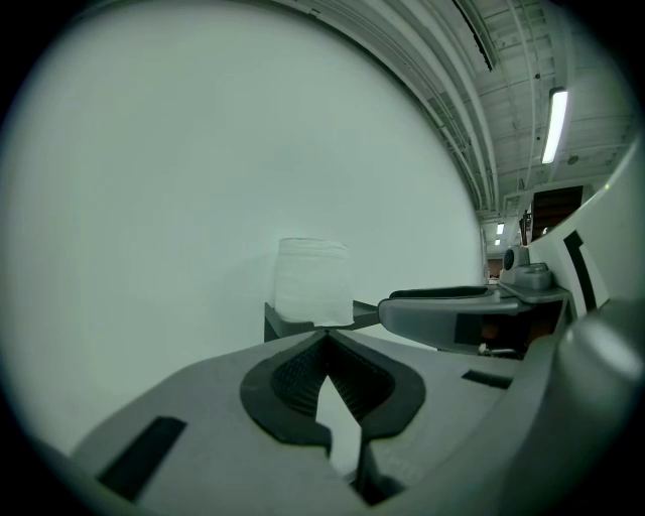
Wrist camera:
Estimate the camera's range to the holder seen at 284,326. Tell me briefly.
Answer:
The z-distance from the camera to the holder seen at 284,326 is 5.9 in.
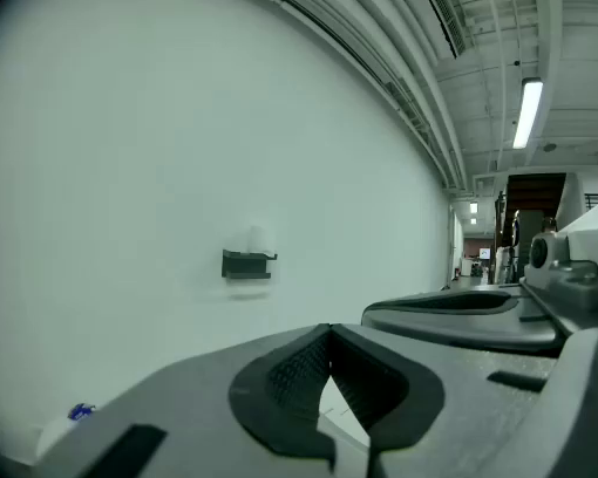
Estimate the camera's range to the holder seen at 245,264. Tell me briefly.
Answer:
The z-distance from the camera to the holder seen at 245,264 is 25.7 in.
